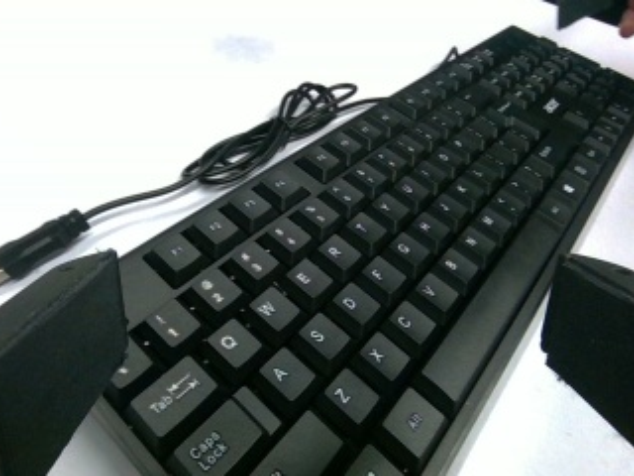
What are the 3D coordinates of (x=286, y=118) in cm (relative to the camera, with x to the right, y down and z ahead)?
(-1.8, -6.9, 24.5)

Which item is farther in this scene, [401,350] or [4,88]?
[4,88]

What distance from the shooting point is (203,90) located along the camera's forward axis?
268mm

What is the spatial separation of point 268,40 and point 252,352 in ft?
0.878

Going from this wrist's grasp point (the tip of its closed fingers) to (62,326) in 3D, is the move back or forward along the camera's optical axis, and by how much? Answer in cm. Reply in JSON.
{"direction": "back", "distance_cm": 4.7}

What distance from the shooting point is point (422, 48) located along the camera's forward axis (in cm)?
36.5

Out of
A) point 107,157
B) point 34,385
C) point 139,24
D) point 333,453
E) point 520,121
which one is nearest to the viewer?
point 34,385

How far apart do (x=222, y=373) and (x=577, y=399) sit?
0.136 m

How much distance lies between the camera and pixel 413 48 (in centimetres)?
36.1

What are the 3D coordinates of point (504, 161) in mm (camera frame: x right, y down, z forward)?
(101, -41, 237)

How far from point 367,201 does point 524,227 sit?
76 millimetres

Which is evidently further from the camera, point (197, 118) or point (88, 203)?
point (197, 118)

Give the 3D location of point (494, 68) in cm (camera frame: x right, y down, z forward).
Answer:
(13.0, -12.5, 32.1)

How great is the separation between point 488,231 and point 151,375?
0.153m

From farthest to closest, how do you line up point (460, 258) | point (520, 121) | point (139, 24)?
point (139, 24), point (520, 121), point (460, 258)

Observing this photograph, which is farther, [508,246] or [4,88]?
[4,88]

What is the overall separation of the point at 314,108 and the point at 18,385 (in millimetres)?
234

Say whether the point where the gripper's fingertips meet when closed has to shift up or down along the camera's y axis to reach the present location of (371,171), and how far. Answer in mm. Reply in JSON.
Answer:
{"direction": "up", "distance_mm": 38}

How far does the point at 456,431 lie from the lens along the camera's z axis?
138 mm

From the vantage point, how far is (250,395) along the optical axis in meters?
0.129

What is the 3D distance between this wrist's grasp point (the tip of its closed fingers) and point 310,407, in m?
0.051

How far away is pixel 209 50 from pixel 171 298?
0.221 meters

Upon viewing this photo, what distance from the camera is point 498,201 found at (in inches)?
8.41

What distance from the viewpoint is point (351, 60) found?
32.8cm

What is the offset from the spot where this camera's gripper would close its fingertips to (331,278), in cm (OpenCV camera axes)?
(0.1, 0.9, 5.0)

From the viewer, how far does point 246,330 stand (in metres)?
0.142

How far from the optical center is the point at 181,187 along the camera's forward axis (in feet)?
0.635
